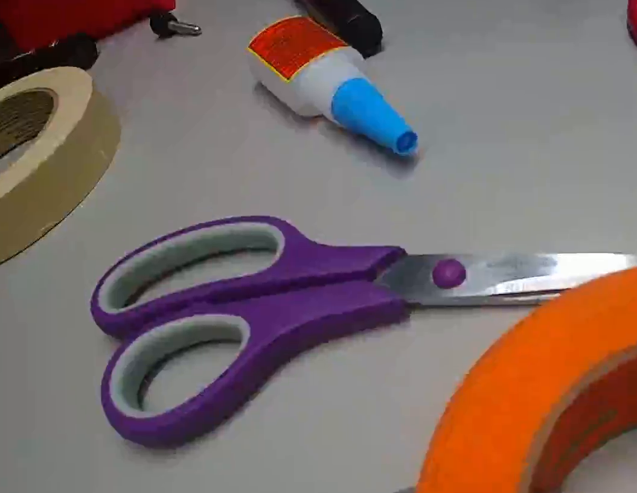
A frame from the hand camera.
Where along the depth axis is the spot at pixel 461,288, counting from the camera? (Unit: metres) about 0.17 m
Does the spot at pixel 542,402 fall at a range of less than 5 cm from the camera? nope
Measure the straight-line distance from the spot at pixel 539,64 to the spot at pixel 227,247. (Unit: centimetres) about 14 cm
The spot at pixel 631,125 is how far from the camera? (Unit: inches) about 8 in
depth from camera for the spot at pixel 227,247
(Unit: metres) about 0.21 m
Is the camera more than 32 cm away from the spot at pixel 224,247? nope
